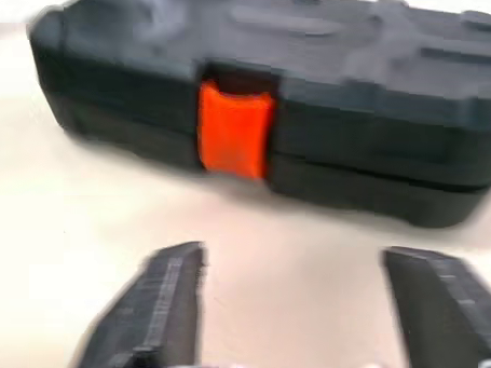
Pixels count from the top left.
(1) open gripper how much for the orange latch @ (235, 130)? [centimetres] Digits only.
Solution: 3.1
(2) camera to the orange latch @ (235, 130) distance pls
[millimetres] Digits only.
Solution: 182
